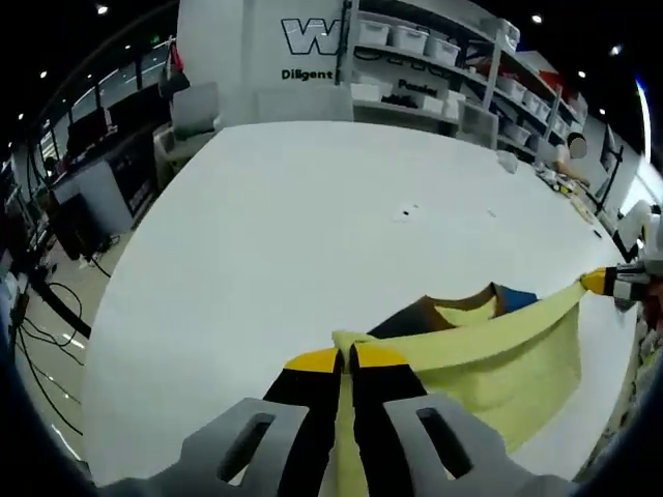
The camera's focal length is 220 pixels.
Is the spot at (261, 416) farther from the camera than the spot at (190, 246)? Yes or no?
no

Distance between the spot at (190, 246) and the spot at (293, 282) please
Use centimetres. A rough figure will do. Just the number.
16

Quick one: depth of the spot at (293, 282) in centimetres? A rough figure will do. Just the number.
24

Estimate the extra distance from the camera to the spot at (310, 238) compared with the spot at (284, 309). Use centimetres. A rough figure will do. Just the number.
7

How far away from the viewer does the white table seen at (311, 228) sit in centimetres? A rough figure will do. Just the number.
30

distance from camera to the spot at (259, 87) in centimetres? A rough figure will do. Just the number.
173

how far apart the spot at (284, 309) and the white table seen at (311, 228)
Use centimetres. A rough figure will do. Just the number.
13

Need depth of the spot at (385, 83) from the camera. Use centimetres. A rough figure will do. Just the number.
165

